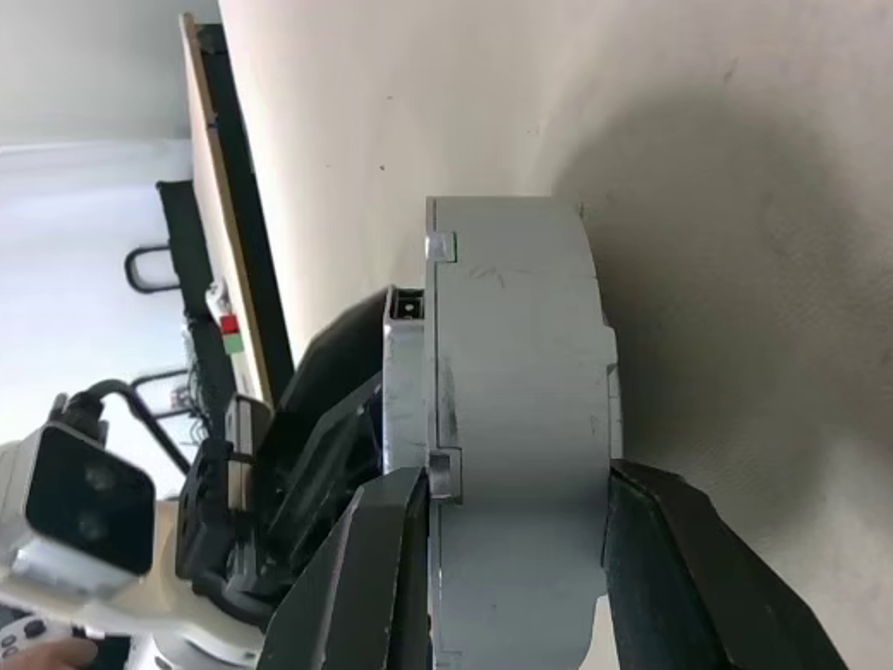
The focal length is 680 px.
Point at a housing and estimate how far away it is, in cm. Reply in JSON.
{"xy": [519, 380], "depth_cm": 9.3}
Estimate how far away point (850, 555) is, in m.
0.097
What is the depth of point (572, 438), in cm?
9.1
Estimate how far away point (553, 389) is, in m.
0.092
